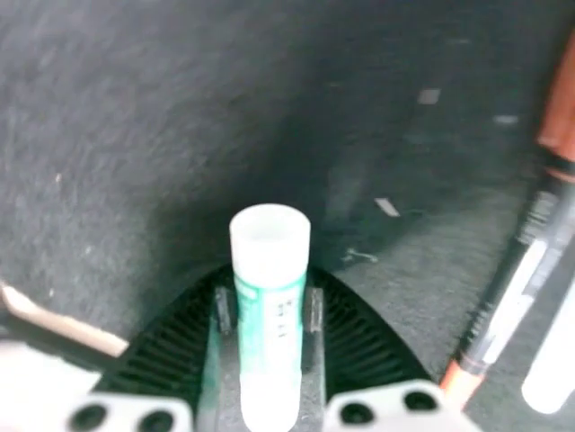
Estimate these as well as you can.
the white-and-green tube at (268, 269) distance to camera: 4.4 inches.
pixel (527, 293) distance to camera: 5.2 inches.
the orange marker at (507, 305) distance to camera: 5.3 inches.
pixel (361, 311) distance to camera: 4.3 inches.
